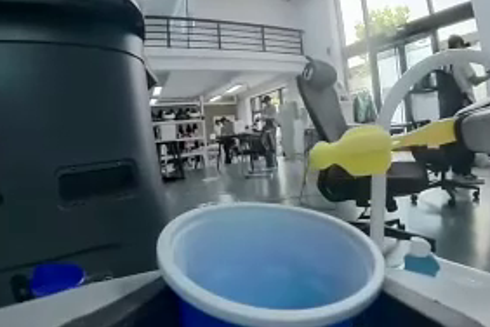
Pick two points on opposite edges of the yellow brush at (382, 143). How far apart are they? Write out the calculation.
True size ~ 2.9 cm
Opposite edges: (381, 127), (384, 171)
Apparent size = sqrt((384 - 381)**2 + (171 - 127)**2) = 44 px
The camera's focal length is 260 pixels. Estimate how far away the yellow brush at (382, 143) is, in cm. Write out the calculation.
Distance = focal length * true size / apparent size = 260 * 2.9 / 44 = 17.1 cm
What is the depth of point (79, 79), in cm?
34.2
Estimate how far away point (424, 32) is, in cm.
428.4
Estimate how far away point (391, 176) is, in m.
1.162
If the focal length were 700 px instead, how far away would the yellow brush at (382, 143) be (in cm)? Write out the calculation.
Distance = focal length * true size / apparent size = 700 * 2.9 / 44 = 46.1 cm
